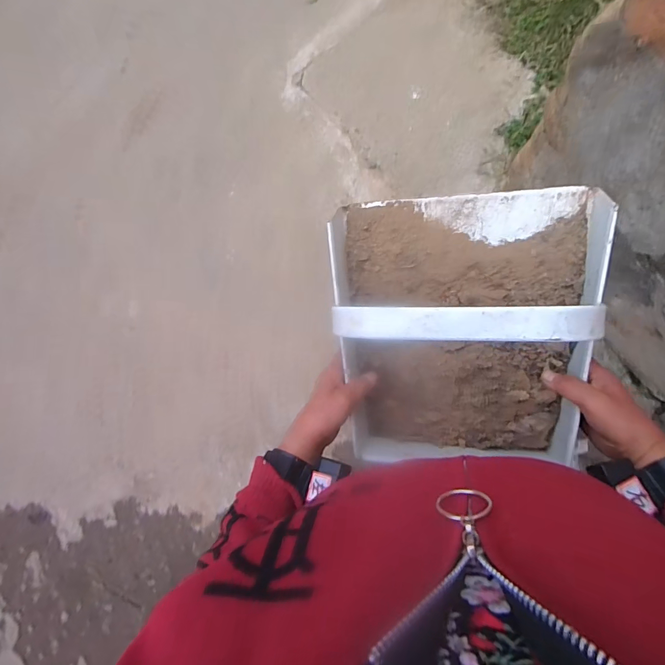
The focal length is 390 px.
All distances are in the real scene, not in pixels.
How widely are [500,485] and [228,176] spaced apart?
1.483 metres

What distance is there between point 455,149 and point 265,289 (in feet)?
2.675

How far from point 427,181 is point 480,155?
188 millimetres

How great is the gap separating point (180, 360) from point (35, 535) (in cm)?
95.7

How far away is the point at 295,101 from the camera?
54.36 inches

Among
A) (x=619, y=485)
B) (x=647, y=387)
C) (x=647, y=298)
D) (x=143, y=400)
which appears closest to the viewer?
(x=619, y=485)

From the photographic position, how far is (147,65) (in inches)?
61.76

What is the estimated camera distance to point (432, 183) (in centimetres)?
133.3

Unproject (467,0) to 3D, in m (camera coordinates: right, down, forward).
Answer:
(0.465, -1.145, 1.336)

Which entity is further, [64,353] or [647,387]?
[64,353]

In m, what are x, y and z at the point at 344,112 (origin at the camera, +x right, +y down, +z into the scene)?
(0.043, -0.781, 1.377)

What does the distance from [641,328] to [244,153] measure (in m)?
1.399

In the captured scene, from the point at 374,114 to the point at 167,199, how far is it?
0.825 m

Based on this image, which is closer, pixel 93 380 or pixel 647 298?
pixel 647 298

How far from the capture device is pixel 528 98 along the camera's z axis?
125.0 centimetres

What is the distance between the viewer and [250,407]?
1.401m

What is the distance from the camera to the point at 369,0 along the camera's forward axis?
136.5 cm

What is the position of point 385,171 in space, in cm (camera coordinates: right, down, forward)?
(18.4, -55.5, 133.7)

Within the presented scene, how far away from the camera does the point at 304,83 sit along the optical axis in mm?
1386

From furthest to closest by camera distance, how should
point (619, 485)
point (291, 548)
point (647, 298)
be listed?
point (647, 298), point (619, 485), point (291, 548)

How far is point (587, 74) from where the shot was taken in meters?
0.649

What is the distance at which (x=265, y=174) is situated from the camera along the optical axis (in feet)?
4.719
